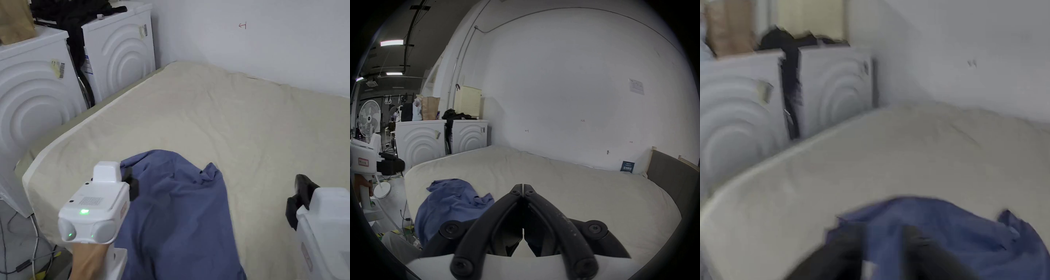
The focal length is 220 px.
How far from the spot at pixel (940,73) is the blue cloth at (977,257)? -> 44.7 in
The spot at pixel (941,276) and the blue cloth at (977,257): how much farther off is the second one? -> Around 9.1 in deeper.
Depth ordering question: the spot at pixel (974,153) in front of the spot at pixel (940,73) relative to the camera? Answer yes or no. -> yes
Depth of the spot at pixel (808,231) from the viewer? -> Around 15.7 in.
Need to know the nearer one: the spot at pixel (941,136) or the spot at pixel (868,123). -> The spot at pixel (941,136) is closest.
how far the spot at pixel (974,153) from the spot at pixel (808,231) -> 19.8 in or so.
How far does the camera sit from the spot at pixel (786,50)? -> It's roughly 35.3 in from the lens.
